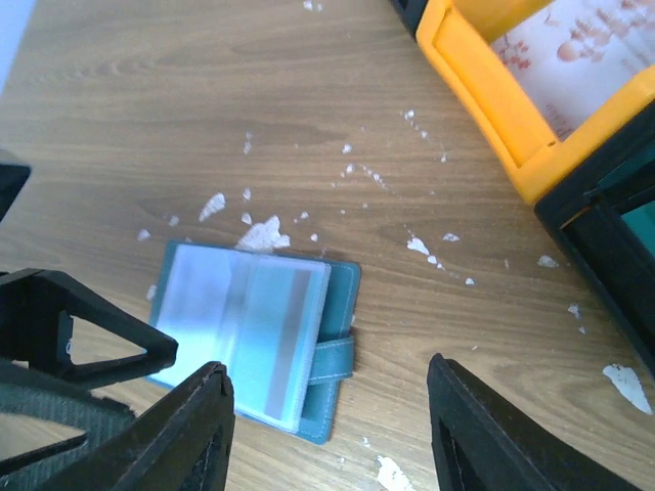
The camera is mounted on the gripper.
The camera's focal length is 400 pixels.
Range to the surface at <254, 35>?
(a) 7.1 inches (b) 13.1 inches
b
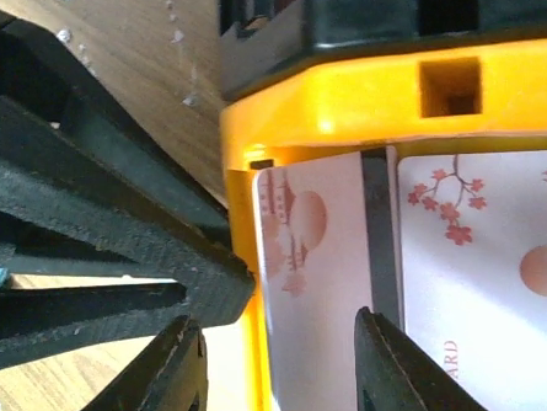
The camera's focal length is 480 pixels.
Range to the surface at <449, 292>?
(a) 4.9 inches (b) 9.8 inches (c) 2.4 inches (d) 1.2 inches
a
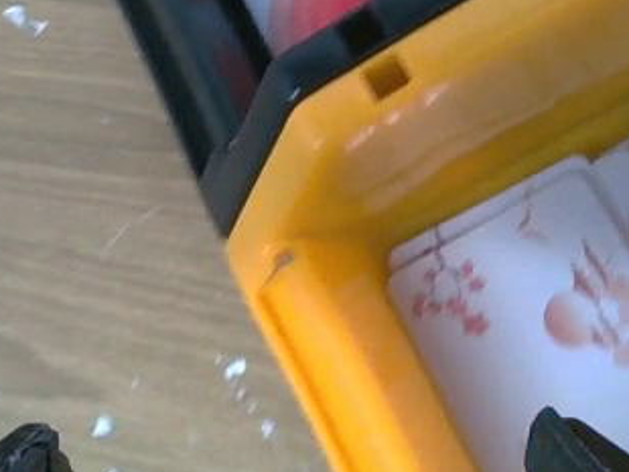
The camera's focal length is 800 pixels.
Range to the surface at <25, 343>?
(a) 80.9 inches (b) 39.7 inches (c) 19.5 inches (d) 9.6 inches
d
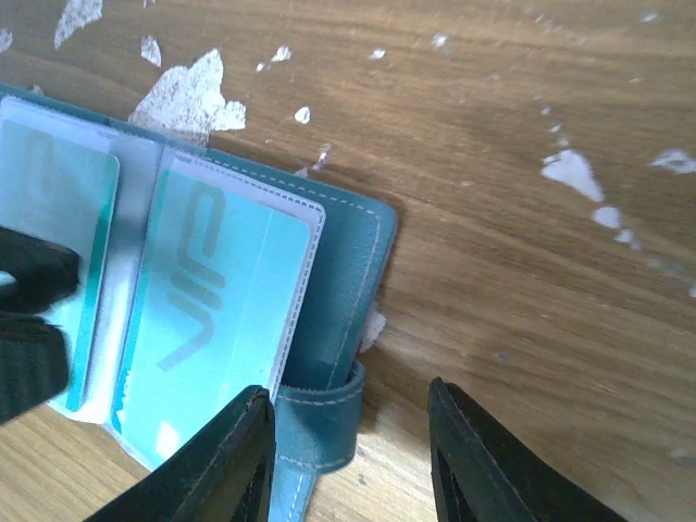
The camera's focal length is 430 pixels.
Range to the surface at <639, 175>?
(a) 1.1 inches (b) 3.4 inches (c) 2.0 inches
b
